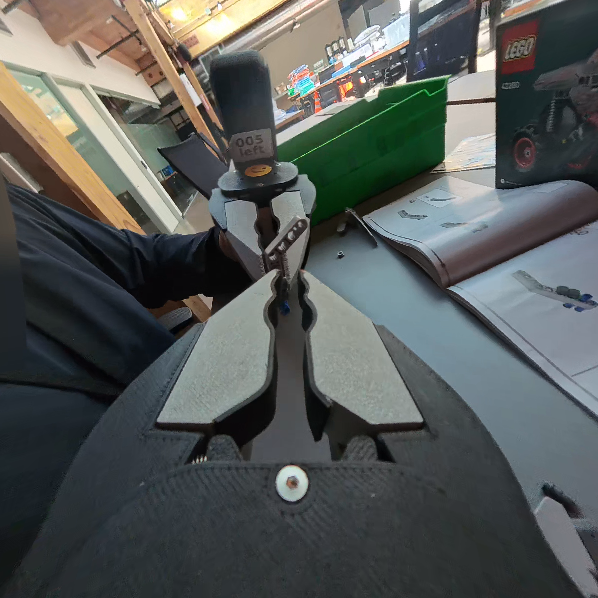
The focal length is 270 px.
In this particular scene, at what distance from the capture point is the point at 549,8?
0.185 meters

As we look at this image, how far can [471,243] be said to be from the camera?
0.220 m

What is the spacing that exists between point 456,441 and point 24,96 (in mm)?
1231

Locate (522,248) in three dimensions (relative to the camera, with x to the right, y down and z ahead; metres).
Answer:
(0.176, -0.040, 0.219)

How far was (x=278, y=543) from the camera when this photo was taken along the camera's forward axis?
0.043 meters

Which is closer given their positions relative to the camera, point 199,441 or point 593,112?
point 199,441

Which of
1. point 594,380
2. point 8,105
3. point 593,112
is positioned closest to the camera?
point 594,380

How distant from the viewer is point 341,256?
0.330 metres

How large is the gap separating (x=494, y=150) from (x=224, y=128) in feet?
1.181

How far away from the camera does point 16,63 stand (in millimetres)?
2688

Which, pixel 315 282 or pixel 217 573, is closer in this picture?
pixel 217 573

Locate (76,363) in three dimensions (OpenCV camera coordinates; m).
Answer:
(-0.210, 0.060, 0.248)

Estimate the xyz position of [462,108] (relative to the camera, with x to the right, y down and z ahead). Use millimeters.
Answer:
(330, -386, 554)

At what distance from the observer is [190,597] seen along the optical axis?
38 mm

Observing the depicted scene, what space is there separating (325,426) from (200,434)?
0.033 m

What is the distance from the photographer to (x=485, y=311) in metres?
0.189

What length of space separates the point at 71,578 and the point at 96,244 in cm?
43.1

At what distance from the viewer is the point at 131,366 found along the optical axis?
0.292 meters

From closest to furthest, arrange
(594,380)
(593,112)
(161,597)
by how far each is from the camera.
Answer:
(161,597) < (594,380) < (593,112)

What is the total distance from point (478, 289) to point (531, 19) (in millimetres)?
195

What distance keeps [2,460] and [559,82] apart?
0.459 m

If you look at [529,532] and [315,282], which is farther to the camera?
[315,282]

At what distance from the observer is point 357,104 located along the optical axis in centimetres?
51.3
